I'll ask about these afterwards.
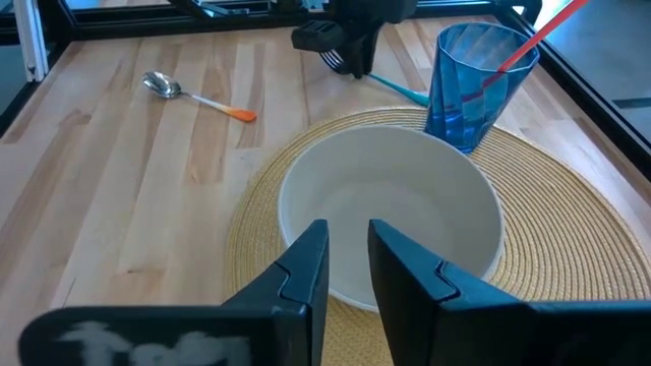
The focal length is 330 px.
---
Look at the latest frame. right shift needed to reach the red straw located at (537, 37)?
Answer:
yes
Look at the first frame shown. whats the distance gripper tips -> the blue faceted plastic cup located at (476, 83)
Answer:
about 0.245 meters
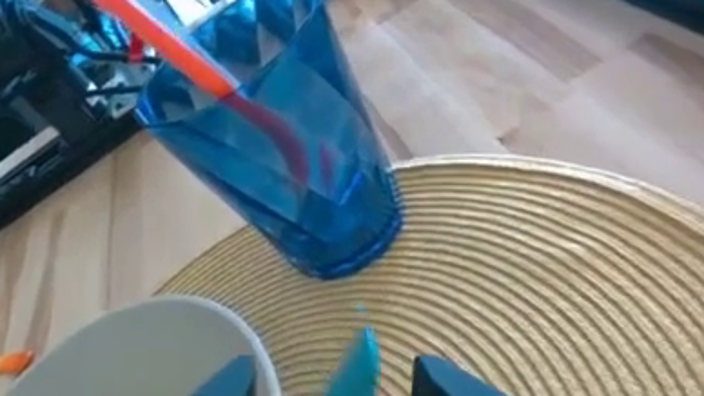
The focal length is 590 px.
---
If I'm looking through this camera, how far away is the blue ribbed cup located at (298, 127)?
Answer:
about 0.224 meters
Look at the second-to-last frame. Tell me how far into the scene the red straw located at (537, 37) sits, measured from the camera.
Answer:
about 0.225 meters
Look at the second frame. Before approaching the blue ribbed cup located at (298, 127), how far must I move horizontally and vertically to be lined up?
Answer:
left: 0.008 meters, up: 0.034 meters
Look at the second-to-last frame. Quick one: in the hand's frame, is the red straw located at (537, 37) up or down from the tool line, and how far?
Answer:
up: 0.069 meters
